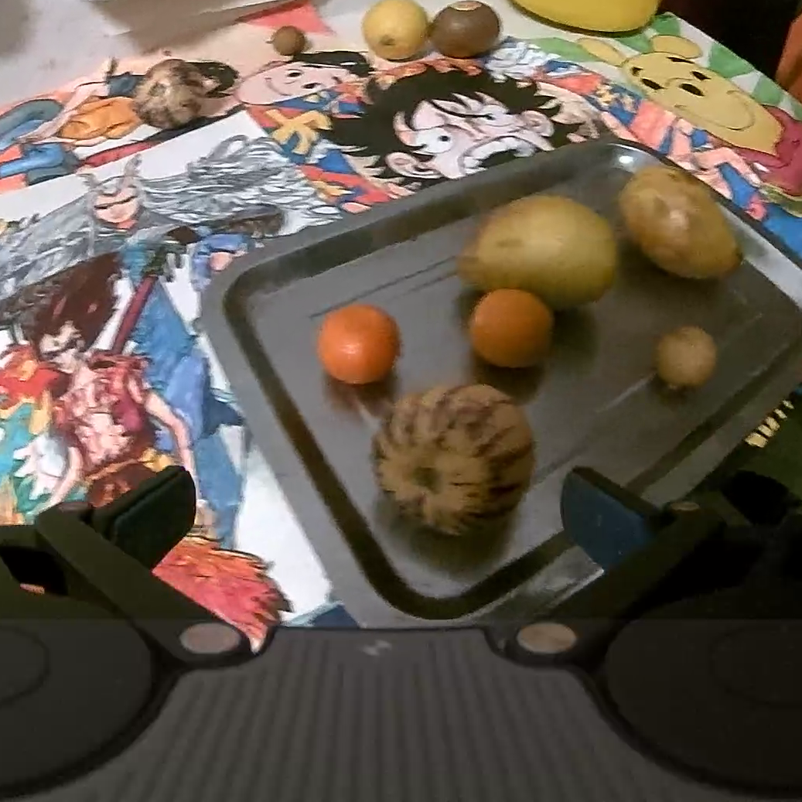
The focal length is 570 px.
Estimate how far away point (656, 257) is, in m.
0.269
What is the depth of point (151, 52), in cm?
45.1
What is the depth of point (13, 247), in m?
0.285
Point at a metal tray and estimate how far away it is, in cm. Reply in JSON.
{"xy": [598, 409], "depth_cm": 23.5}
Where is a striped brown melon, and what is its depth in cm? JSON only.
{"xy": [452, 451], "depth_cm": 16.9}
